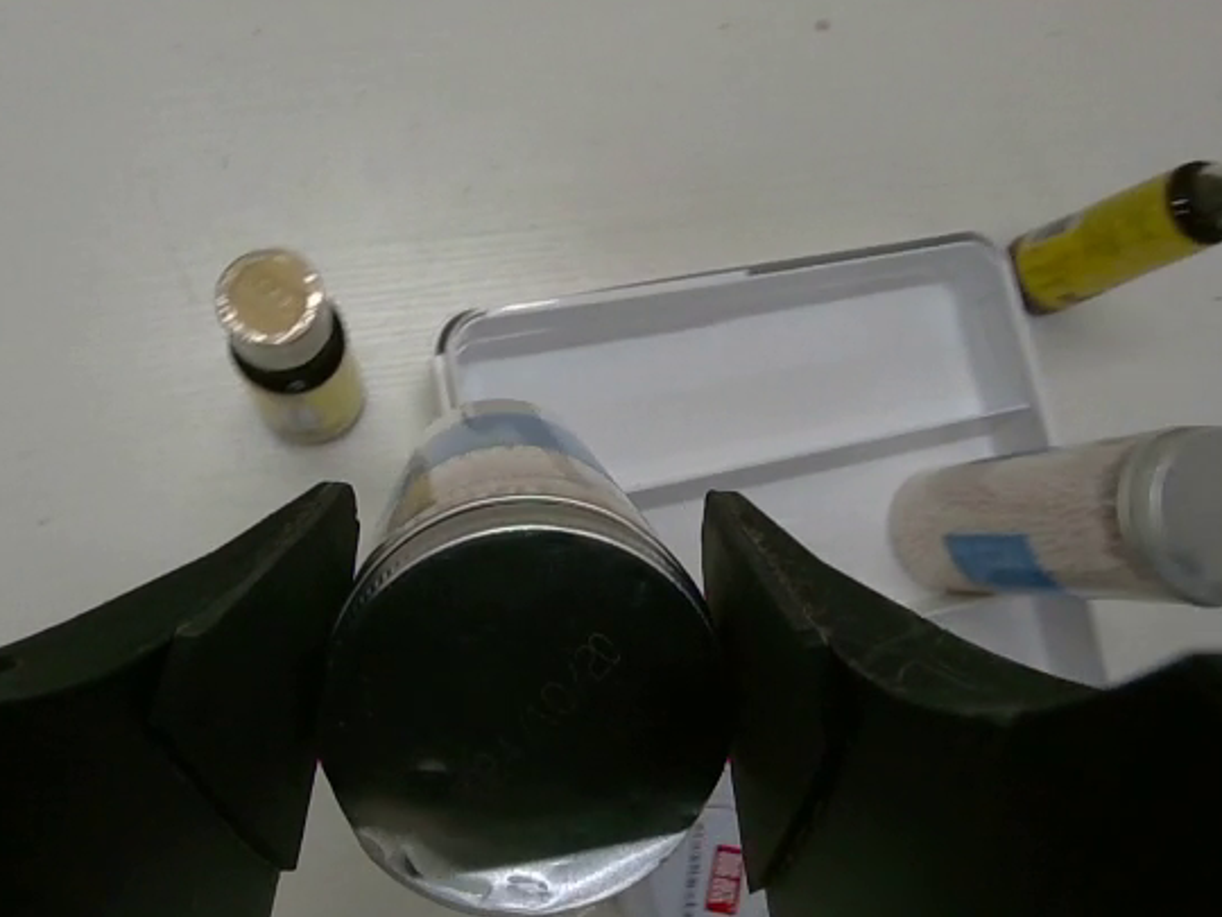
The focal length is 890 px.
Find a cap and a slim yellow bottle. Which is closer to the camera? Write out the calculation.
Cap: pixel (1207, 508), depth ≈ 27.9 cm
Slim yellow bottle: pixel (1189, 209), depth ≈ 36.1 cm
Compare the depths: 27.9 < 36.1
Closer to the camera: cap
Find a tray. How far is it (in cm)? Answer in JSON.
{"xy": [799, 383], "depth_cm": 42.4}
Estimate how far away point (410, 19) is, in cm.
42.3
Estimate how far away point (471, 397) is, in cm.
38.8
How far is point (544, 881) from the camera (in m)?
0.113
